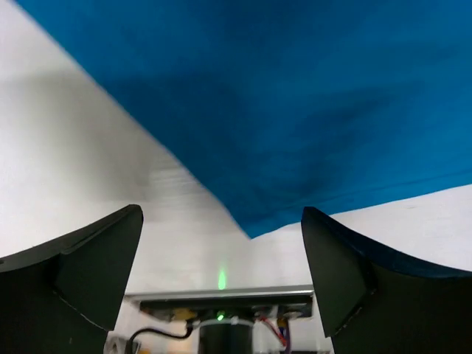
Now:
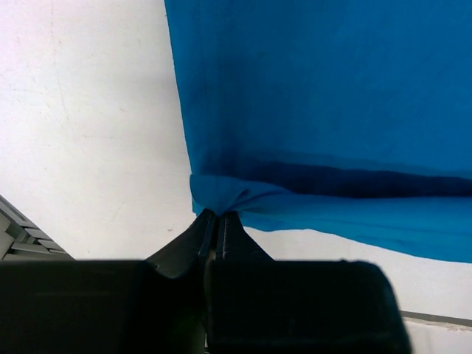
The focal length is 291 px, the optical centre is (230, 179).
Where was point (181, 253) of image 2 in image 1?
on the gripper
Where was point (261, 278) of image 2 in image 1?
on the gripper
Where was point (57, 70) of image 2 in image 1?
out of view
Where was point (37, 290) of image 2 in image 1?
on the gripper
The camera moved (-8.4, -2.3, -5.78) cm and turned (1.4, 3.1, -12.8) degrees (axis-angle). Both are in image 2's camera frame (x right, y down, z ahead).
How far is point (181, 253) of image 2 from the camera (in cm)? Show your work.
Match in image 1: it moves with the camera, so can't triangulate
Depth by eye ≈ 8.5 cm
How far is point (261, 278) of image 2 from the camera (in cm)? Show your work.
Match in image 1: it moves with the camera, so can't triangulate
Depth by eye ≈ 3.3 cm
